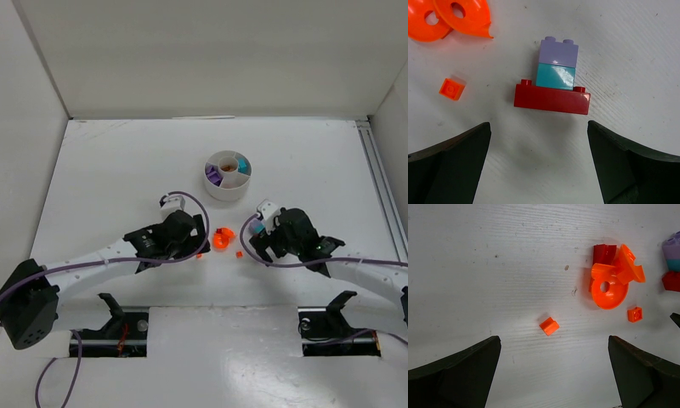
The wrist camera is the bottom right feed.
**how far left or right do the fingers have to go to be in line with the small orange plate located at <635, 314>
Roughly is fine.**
Just about 10 cm to the right.

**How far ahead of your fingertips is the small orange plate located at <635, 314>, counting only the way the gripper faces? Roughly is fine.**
I'd say 7 cm.

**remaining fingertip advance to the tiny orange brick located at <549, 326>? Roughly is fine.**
Looks like 3 cm.

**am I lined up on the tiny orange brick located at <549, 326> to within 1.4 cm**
no

